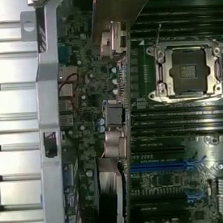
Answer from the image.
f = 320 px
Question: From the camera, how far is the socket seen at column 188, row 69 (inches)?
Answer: 15.7 inches

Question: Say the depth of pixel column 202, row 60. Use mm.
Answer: 400 millimetres

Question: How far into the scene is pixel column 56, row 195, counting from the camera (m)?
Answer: 0.244 metres

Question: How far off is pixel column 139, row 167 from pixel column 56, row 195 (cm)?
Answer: 17.2 centimetres

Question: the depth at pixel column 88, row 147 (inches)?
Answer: 15.5 inches

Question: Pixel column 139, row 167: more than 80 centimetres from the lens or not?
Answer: no

